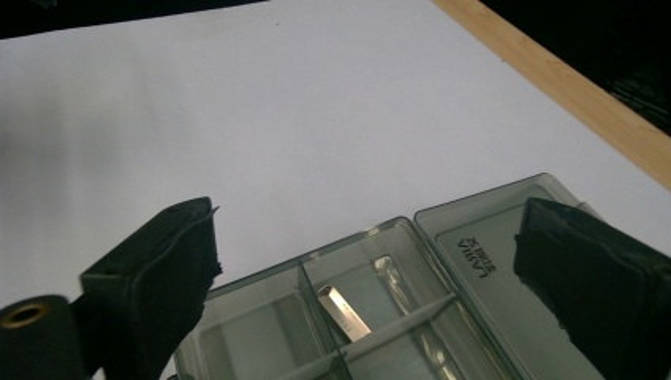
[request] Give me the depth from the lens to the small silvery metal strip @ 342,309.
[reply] 19.8 centimeters.
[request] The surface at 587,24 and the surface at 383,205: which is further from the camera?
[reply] The surface at 587,24.
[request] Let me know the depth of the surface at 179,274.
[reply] 7.1 centimeters.
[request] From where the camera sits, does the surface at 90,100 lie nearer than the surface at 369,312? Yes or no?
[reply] No.
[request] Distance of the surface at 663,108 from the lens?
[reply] 138.6 centimeters.
